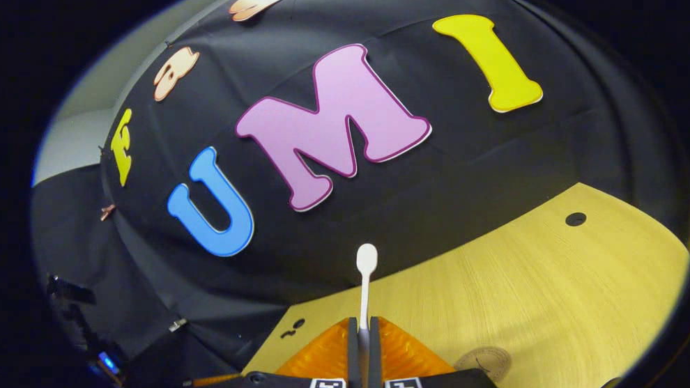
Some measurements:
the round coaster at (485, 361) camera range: 174 mm
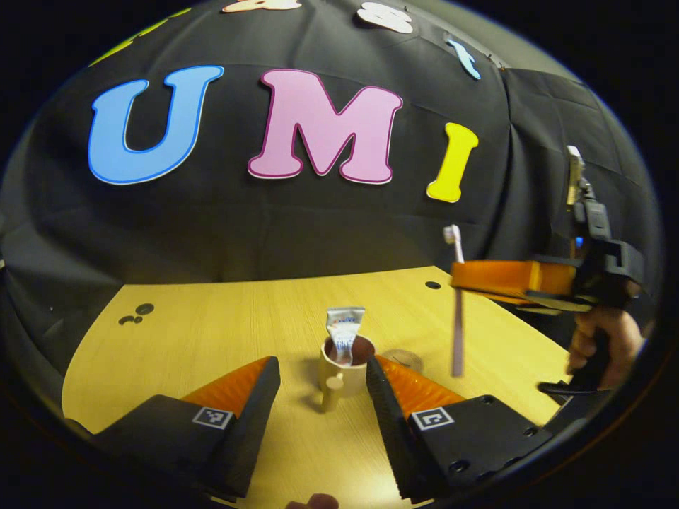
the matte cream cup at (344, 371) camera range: 247 mm
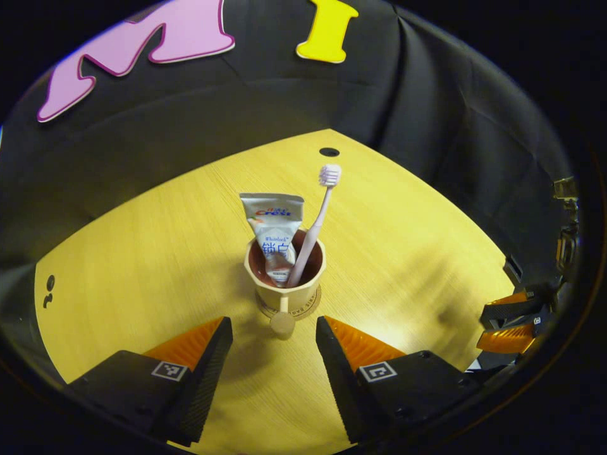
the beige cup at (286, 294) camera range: 161 mm
